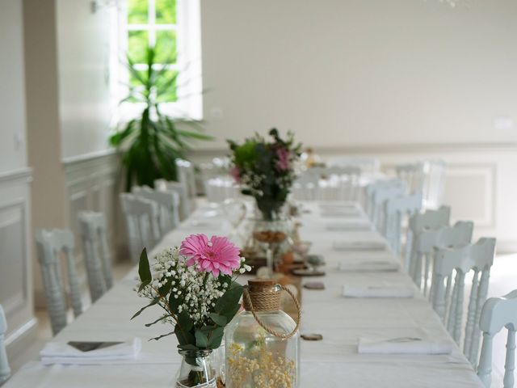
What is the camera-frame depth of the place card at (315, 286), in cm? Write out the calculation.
Edges: (302, 285), (324, 285)
True size parallel to the image plane ≈ 8.2 cm
Size in the image = 324 − 302 = 22 px
Focal length ≈ 870 px
Distance from the camera = focal length × true size / size in the image = 870 × 8.2 / 22 = 324.3 cm
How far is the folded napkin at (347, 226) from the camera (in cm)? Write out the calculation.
Edges: (324, 226), (370, 226)
True size parallel to the image plane ≈ 25.8 cm
Size in the image = 370 − 324 = 46 px
Distance from the camera = focal length × true size / size in the image = 870 × 25.8 / 46 = 488.0 cm
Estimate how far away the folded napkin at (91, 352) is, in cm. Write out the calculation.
Edges: (39, 354), (141, 349)
True size parallel to the image plane ≈ 26.4 cm
Size in the image = √((141 − 39)² + (354 − 349)²) = 102 px
Distance from the camera = focal length × true size / size in the image = 870 × 26.4 / 102 = 225.2 cm
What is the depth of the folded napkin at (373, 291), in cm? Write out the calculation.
Edges: (341, 291), (414, 293)
True size parallel to the image plane ≈ 25.2 cm
Size in the image = √((414 − 341)² + (293 − 291)²) = 73 px
Distance from the camera = focal length × true size / size in the image = 870 × 25.2 / 73 = 300.3 cm
